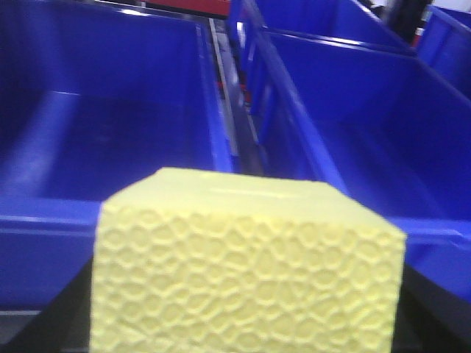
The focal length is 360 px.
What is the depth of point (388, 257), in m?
0.073
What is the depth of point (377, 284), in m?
0.073
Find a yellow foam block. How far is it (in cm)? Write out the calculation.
Location: (246, 271)
Edges: (93, 260), (403, 260)
Apparent size = 403 - 93 = 310 px
Physical size ~ 6.1 cm
Distance from the camera = focal length * physical size / apparent size = 360 * 6.1 / 310 = 7.1 cm
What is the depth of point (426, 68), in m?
0.704
